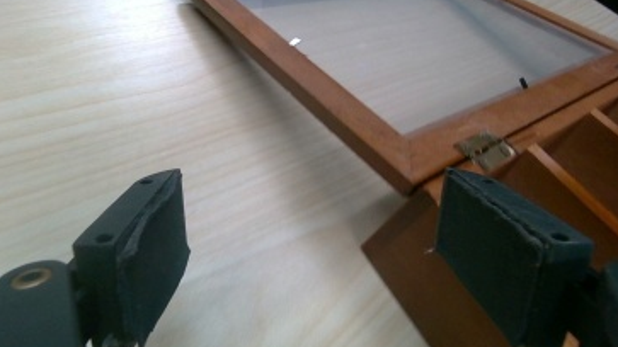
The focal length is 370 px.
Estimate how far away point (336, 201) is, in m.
0.18
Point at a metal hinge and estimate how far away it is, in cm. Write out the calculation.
Position in the image: (484, 147)
Edges: (473, 136), (501, 164)
Size in pixels = √((501 - 473)² + (164 - 136)²) = 40 px
Physical size ≈ 1.6 cm
Depth = focal length · physical size / size in pixels = 370 · 1.6 / 40 = 14.8 cm
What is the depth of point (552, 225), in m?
0.07
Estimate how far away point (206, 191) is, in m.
0.16
